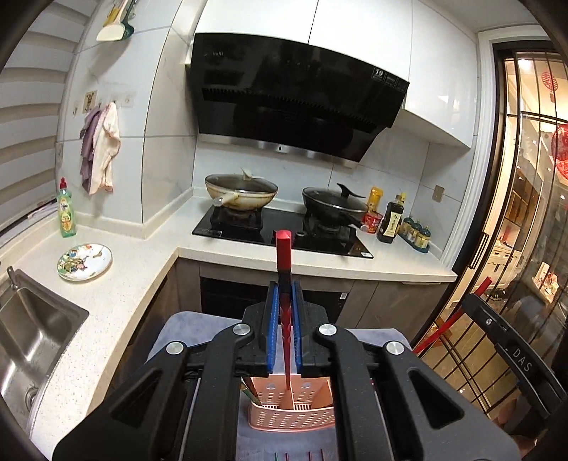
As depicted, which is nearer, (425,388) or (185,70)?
(425,388)

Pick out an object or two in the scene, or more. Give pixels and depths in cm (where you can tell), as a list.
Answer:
- glass door [525,213]
- steel sink [32,337]
- red chopstick [284,255]
- green soap bottle [66,213]
- patterned plate [84,261]
- pink perforated utensil basket [291,415]: 23.2 cm

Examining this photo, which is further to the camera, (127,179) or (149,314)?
(127,179)

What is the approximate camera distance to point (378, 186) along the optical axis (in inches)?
50.73

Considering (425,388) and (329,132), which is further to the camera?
(329,132)

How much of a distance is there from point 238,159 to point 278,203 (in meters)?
0.342

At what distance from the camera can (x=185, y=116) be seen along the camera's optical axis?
0.831 metres

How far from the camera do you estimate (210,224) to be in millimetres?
883

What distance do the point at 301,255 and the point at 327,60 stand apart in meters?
0.772

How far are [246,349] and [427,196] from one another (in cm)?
150.6

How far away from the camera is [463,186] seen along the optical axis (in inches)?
34.82

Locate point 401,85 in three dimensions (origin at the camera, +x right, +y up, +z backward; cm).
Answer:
(48.9, 60.3, -66.8)

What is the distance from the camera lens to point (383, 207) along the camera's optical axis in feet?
4.416

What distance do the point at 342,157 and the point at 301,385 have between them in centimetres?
110.3

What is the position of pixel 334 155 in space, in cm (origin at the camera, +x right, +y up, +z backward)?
(27.1, 40.9, -112.0)

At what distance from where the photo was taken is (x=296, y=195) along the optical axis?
1.271 m

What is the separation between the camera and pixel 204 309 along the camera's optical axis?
837mm

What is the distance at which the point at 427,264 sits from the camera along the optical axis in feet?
3.119
